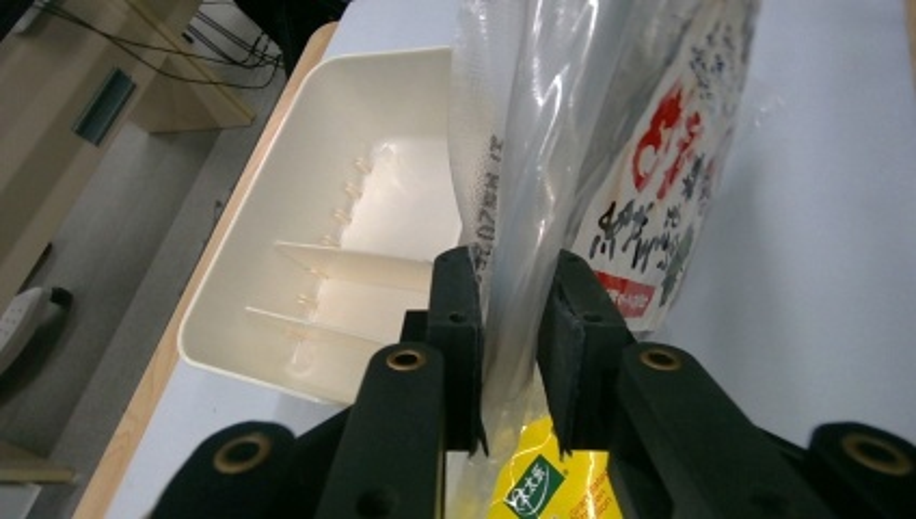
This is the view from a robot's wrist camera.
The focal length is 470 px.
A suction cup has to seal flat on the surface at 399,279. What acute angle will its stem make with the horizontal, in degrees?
1 deg
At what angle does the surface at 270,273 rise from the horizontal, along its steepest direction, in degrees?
84 deg
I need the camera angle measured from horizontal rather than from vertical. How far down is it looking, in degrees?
56 deg
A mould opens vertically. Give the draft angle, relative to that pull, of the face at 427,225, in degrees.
87 deg
